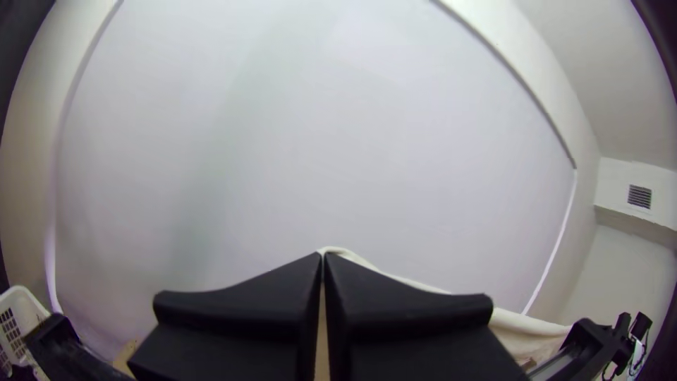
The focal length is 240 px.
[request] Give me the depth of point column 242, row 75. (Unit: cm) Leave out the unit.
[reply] 45.9
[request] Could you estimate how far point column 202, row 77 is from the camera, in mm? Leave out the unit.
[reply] 443
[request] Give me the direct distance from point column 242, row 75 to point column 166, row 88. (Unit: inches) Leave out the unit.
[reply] 7.3
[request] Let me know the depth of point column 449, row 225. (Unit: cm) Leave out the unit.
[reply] 59.6
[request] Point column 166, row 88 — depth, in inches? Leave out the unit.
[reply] 16.9
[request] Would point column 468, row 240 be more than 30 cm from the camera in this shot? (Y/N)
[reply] Y
